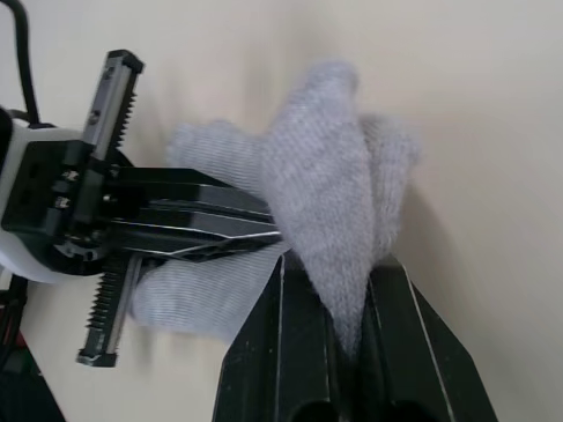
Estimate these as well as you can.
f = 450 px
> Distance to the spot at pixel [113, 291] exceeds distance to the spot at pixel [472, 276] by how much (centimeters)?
5.6cm.
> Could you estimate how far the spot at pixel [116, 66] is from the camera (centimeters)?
18.3cm.
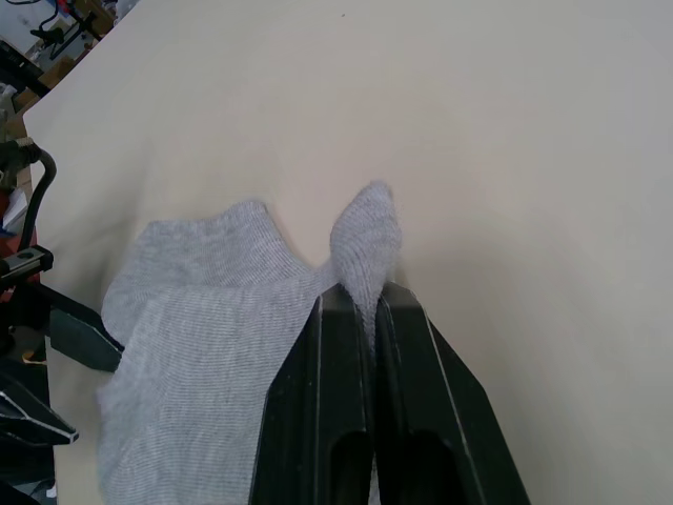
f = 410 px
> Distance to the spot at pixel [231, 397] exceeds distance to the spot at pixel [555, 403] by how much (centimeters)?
2.4cm.
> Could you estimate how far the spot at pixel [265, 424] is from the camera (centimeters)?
6.3cm.
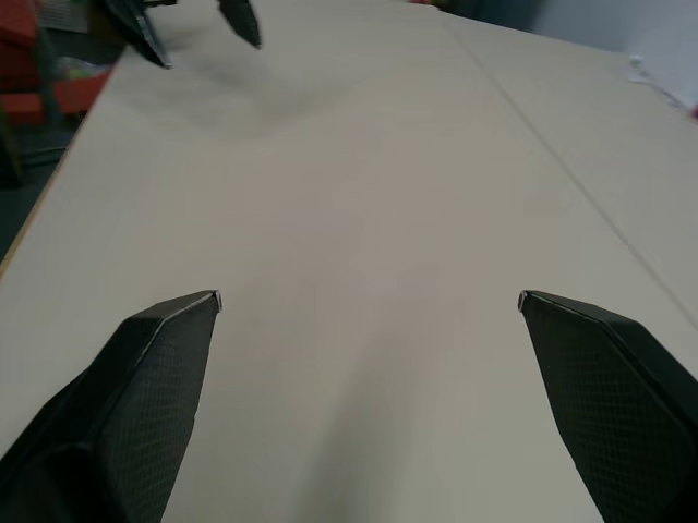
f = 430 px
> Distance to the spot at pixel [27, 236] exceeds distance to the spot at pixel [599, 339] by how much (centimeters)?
12.2cm.
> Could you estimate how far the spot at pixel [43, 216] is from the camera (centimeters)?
20.4cm.
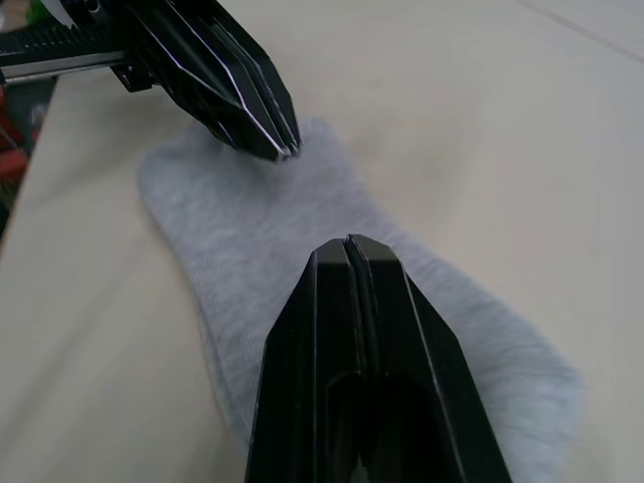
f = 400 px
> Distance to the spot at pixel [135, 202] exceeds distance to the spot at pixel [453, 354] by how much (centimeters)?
11.0cm.
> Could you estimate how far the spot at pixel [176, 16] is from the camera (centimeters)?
13.7cm.
